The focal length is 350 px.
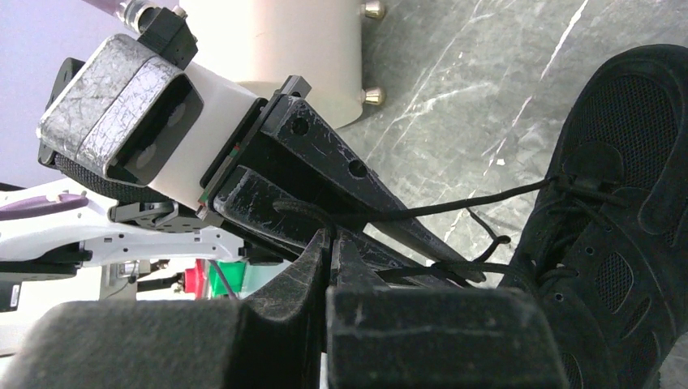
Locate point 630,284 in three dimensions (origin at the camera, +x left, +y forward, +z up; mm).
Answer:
(-146, 181, -48)

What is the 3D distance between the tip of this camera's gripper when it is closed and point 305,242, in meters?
0.02

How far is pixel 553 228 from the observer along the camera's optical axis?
0.20 metres

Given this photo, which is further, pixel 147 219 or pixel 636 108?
pixel 147 219

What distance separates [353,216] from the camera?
6.34 inches

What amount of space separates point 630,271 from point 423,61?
0.32m

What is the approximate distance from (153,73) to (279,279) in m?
0.07

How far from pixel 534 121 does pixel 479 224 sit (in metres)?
0.11

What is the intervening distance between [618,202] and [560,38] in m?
0.17

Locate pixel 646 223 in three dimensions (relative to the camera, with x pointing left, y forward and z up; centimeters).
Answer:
(-15.3, 18.0, -1.6)

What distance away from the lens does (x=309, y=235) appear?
0.16 meters

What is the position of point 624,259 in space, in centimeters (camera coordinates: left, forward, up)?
(-14.4, 18.3, -3.5)

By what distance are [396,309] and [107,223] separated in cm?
32.1

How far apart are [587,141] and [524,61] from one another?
14.2 centimetres

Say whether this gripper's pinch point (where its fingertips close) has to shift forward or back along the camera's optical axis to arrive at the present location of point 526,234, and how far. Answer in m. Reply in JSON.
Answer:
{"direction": "forward", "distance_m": 0.075}

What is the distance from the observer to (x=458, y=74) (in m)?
0.38

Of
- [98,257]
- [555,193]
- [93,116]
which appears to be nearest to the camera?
[93,116]

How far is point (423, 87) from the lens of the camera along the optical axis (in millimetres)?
421

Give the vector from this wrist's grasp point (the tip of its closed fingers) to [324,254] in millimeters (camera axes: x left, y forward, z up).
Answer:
(2, -36, -1)

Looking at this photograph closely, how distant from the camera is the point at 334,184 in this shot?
0.523 feet

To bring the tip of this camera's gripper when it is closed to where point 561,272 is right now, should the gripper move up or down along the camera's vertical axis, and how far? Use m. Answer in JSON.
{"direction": "down", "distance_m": 0.024}

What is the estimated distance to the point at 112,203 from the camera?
0.917 ft

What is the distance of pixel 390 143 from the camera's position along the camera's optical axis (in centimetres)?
47.2

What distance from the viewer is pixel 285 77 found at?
37.8 centimetres

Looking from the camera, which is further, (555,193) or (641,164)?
(555,193)

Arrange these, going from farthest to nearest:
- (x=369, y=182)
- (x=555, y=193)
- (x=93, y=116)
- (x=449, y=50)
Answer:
1. (x=449, y=50)
2. (x=555, y=193)
3. (x=369, y=182)
4. (x=93, y=116)

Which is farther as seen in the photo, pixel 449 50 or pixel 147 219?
pixel 449 50
